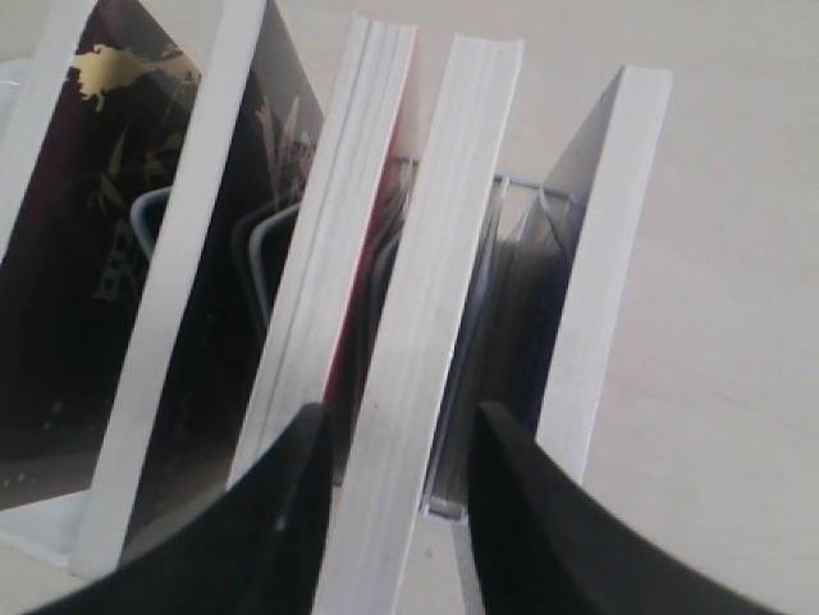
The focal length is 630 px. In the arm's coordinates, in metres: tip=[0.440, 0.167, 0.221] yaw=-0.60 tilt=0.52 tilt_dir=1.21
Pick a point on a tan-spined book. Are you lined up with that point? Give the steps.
Tan-spined book: at (429, 322)
Going straight down, the gripper lands at: (414, 438)
Offset right in the image ≈ 0.003 m
Offset up in the image ≈ 0.026 m
Image right, in the arm's axes = (cos(yaw), sin(yaw)) = (cos(-0.60), sin(-0.60)) = (0.825, -0.565)
Image up, in the arm's axes = (-sin(yaw), cos(yaw)) = (0.565, 0.825)
Move = offset right × image right + offset up × image up = 0.003 × (0.825, -0.565) + 0.026 × (0.565, 0.825) = (0.017, 0.020) m
Goal = tip + move = (0.440, 0.167) + (0.017, 0.020) = (0.457, 0.187) m
Distance to move = √(0.017² + 0.020²) = 0.026 m
Lined up (within 0.02 m)? 0.026 ≥ 0.02, so no
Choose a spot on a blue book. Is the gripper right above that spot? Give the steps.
Blue book: at (607, 255)
Going straight down, the gripper lands at: (414, 438)
Offset right in the image ≈ 0.043 m
Offset up in the image ≈ 0.042 m
Image right, in the arm's axes = (cos(yaw), sin(yaw)) = (cos(-0.60), sin(-0.60)) = (0.825, -0.565)
Image up, in the arm's axes = (-sin(yaw), cos(yaw)) = (0.565, 0.825)
Move = offset right × image right + offset up × image up = 0.043 × (0.825, -0.565) + 0.042 × (0.565, 0.825) = (0.059, 0.010) m
Goal = tip + move = (0.440, 0.167) + (0.059, 0.010) = (0.499, 0.177) m
Distance to move = √(0.059² + 0.010²) = 0.060 m
Lined up (within 0.02 m)? 0.060 ≥ 0.02, so no
